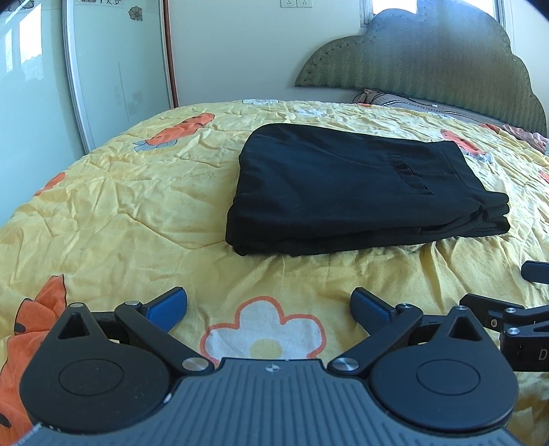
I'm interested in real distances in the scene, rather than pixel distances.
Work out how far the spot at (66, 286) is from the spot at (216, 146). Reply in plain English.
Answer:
That's roughly 275 mm.
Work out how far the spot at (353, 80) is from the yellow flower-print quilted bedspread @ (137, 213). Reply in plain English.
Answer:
That's roughly 1376 mm.
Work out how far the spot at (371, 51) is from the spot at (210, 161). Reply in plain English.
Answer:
That's roughly 1308 mm.
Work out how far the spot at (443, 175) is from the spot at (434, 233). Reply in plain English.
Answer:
That's roughly 97 mm.
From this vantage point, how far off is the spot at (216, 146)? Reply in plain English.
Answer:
It's 350 mm away.
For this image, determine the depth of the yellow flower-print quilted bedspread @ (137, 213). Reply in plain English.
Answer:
Close to 220 mm.
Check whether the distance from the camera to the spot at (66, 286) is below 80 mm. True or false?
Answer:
false
